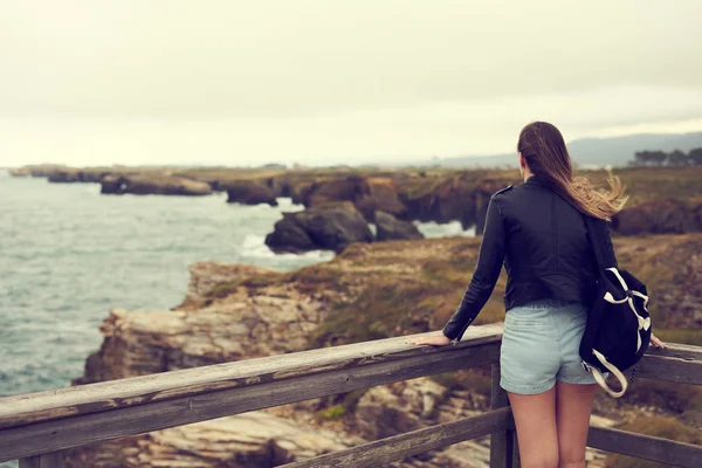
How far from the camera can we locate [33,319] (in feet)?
99.7

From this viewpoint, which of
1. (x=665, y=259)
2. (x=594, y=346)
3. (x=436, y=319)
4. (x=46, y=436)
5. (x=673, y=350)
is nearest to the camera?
(x=46, y=436)

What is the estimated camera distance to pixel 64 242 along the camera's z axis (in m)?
63.1

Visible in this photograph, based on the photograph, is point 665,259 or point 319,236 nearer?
point 665,259

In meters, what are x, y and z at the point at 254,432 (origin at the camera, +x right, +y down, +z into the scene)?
(-1.44, 2.96, 10.02)

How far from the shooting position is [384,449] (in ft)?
11.2

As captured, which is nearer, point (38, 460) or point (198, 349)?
point (38, 460)

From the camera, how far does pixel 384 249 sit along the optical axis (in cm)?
2369

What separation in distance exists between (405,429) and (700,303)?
611cm

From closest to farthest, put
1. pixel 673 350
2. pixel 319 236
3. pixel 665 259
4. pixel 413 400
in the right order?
1. pixel 673 350
2. pixel 413 400
3. pixel 665 259
4. pixel 319 236

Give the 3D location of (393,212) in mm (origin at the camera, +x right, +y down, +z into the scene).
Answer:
(3698, -1874, 58094)

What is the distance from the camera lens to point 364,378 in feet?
11.1

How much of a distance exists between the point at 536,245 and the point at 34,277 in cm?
4544

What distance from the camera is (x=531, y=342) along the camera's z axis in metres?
3.24

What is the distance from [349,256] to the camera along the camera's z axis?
2227 cm

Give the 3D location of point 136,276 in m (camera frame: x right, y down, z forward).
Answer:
(-13.17, 2.62, 41.16)

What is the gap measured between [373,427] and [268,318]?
18.1ft

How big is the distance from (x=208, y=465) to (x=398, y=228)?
34.8 meters

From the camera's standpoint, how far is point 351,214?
144 feet

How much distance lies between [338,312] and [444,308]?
297 centimetres

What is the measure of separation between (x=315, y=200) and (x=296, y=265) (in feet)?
96.9

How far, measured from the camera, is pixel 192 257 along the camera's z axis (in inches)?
1831

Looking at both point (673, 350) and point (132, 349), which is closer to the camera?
point (673, 350)
